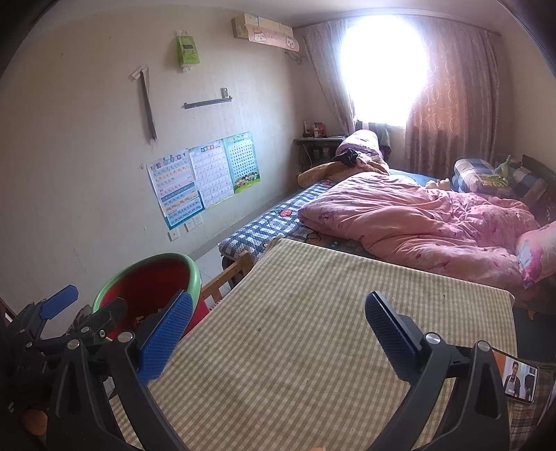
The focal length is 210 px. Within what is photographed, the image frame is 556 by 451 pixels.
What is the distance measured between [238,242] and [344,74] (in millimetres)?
2529

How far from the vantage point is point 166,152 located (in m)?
1.431

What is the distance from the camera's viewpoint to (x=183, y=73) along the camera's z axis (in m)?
1.278

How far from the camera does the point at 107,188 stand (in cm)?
111.6

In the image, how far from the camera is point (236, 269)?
0.953 metres

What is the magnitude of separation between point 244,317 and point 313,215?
32.83 inches

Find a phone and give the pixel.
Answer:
[520,380]

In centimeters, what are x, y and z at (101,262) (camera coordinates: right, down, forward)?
(-131.0, 20.7, 117.3)

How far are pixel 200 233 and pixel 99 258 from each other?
967mm

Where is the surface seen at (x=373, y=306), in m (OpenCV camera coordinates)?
(0.047, 0.036, 0.093)

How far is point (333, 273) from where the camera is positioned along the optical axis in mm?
387

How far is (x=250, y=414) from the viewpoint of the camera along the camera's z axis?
188mm

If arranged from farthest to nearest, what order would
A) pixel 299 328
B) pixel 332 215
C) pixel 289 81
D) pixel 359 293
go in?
pixel 289 81 → pixel 332 215 → pixel 359 293 → pixel 299 328

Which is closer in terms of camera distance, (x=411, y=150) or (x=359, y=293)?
(x=359, y=293)

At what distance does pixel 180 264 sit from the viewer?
1.327ft

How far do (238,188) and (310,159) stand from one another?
1.279 metres

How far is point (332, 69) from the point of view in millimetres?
2117

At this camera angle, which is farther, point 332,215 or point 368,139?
point 368,139
